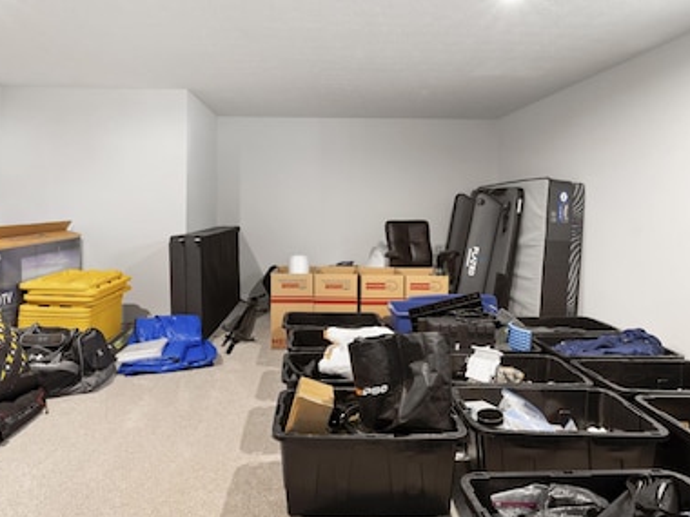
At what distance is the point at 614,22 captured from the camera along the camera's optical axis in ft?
9.66

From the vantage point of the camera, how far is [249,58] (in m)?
3.61

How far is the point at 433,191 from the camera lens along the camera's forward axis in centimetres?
638

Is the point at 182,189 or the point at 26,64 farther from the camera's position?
the point at 182,189

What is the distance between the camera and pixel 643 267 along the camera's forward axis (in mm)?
3691

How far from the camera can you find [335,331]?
10.1 ft

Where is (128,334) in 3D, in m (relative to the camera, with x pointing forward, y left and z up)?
(4.36, 2.05, -0.70)

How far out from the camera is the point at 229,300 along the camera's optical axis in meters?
5.51

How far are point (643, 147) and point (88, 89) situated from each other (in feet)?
16.7

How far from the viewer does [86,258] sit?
478cm

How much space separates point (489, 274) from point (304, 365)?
10.2 ft

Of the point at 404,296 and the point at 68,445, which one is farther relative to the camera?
the point at 404,296

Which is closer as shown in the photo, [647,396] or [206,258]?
[647,396]

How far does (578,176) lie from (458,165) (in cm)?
208

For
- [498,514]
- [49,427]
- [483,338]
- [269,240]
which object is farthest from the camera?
[269,240]

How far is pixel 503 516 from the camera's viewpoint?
156 cm

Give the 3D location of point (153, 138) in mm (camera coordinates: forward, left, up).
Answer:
(4606, 1985, 1247)

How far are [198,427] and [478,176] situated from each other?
4.97 meters

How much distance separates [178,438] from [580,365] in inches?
92.6

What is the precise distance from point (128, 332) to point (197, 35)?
2.87 m

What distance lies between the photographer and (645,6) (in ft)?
8.81

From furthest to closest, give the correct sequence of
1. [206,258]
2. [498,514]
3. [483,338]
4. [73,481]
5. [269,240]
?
[269,240] → [206,258] → [483,338] → [73,481] → [498,514]

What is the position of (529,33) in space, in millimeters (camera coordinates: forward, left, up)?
(3126, -1254, 1553)
